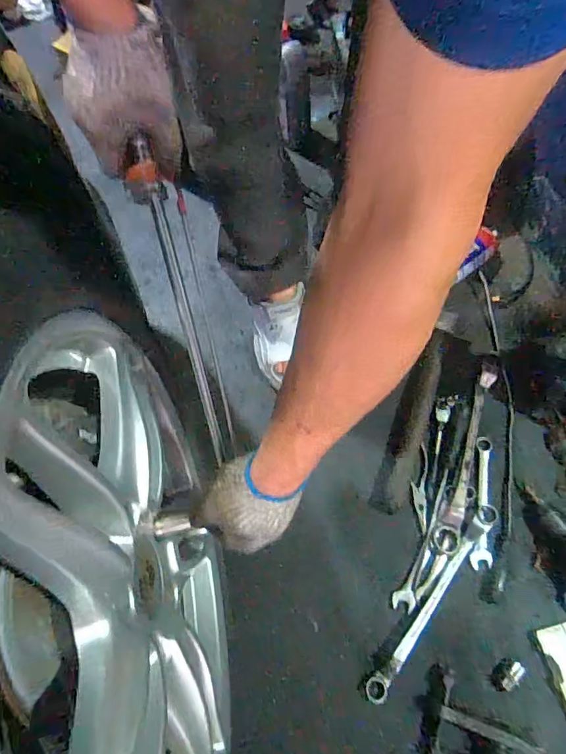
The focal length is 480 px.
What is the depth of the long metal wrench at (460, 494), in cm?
80.8
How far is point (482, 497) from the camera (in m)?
0.775
